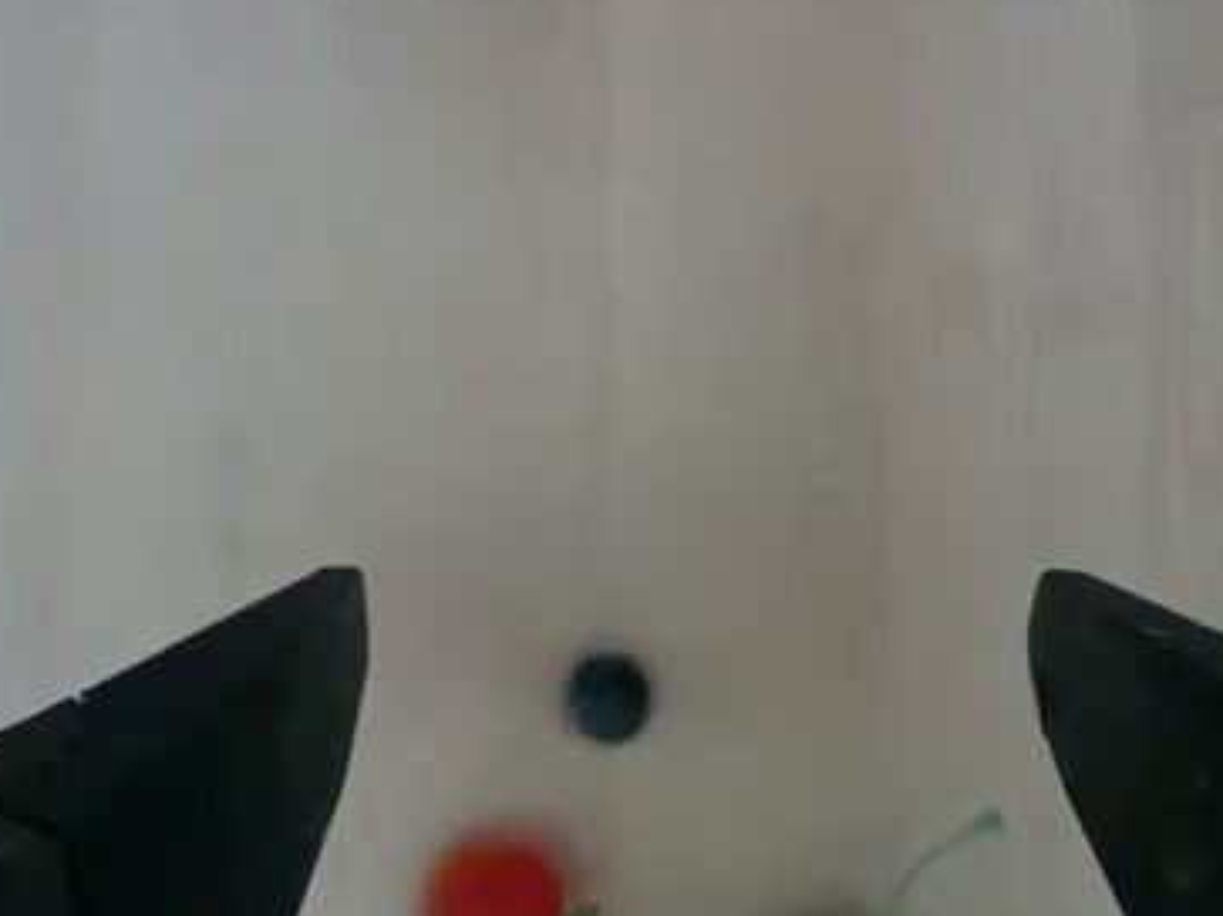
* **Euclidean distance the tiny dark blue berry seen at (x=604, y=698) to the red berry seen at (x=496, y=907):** 4 cm
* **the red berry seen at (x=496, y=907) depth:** 17 cm
